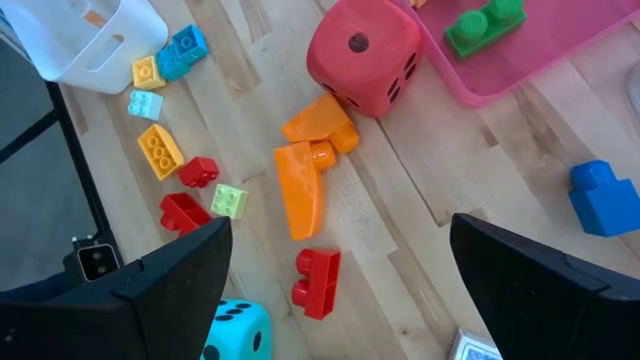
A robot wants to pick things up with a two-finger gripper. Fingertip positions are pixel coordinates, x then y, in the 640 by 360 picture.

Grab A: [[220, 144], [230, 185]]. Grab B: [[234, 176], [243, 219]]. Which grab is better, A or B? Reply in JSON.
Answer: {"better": "B", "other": "finger_hits_object"}

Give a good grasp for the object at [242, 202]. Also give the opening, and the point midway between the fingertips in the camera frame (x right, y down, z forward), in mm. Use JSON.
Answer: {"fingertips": [[210, 195], [257, 208]], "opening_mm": 62, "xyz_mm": [-98, 26, 373]}

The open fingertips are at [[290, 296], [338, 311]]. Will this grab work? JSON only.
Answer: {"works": true}

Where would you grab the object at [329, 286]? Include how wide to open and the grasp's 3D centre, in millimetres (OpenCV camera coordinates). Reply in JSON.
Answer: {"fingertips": [[291, 272], [346, 284]], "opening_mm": 61, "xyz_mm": [-1, 102, 336]}

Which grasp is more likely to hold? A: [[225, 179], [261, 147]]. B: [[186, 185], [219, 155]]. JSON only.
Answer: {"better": "B", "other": "misses"}

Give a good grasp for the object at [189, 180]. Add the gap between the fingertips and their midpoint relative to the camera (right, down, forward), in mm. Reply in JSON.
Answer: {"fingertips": [[203, 202], [205, 144]], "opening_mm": 69, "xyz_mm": [-135, -8, 383]}

